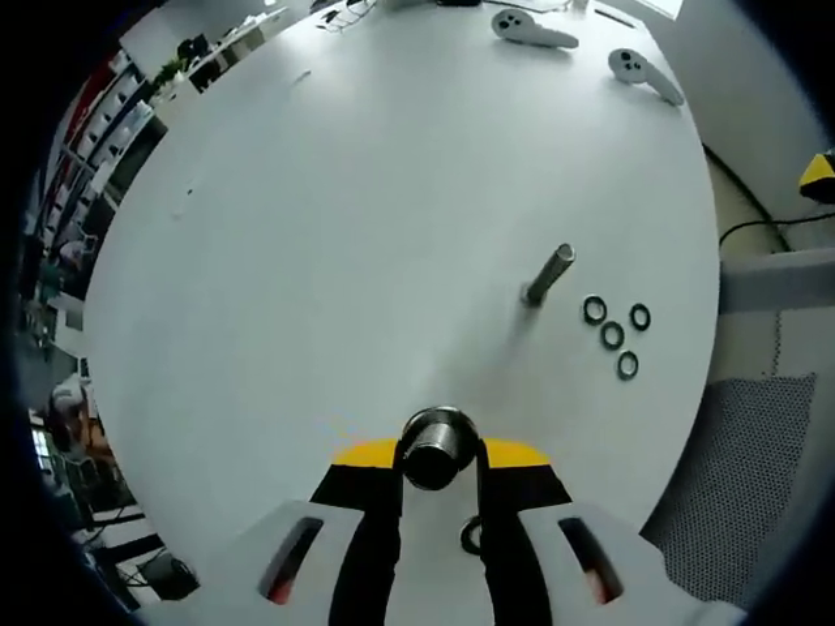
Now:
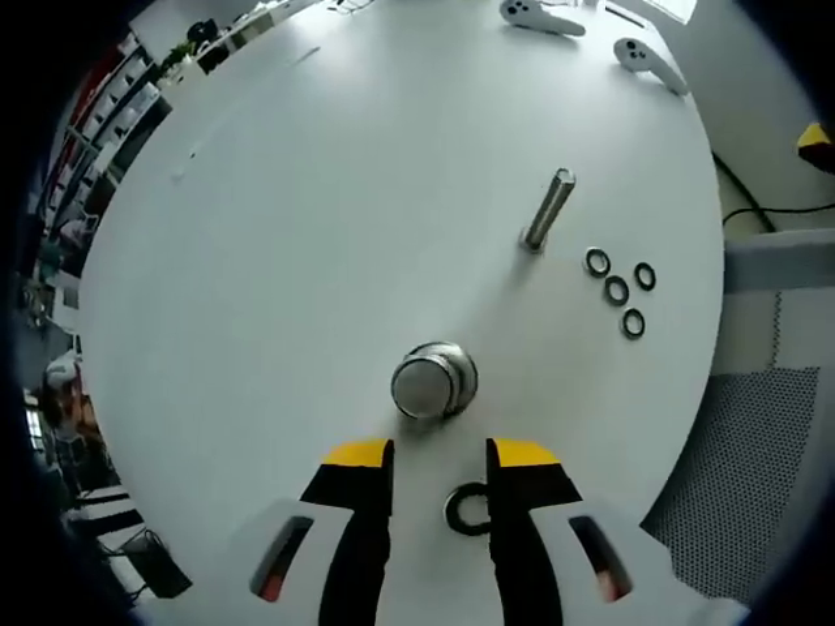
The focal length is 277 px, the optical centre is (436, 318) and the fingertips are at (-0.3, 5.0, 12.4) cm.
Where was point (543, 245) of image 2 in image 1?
[542, 301]
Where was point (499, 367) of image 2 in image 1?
[499, 413]
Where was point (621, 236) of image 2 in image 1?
[617, 275]
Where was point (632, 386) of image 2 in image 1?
[624, 422]
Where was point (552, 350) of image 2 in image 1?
[549, 396]
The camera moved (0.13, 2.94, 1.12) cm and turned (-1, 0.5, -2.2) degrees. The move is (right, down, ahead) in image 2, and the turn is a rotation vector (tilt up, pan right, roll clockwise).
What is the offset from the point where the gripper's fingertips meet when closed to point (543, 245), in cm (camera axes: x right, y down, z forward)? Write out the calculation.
Match in image 1: (542, 301)
Lens distortion: too large to triangulate
Depth ≈ 15.1 cm
Right of the camera ≈ 6.3 cm
Down from the camera ≈ -4.3 cm
From the fingertips = (right, down, depth) - fingertips = (6.3, -4.3, 15.1) - (-0.3, 5.0, 12.4) = (6.6, -9.3, 2.7) cm
Would the fingertips close on that exact spot? no
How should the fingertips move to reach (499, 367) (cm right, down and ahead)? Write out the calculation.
Match in image 1: (499, 413)
Lens distortion: too large to triangulate
Depth ≈ 14.0 cm
Right of the camera = (x - centre x) · depth / focal length = (499 - 436) · 14.0 / 277 = 3.2 cm
Down from the camera = (y - centre y) · depth / focal length = (367 - 318) · 14.0 / 277 = 2.5 cm
From the fingertips = (right, down, depth) - fingertips = (3.2, 2.5, 14.0) - (-0.3, 5.0, 12.4) = (3.5, -2.5, 1.6) cm
Would the fingertips close on that exact spot? no
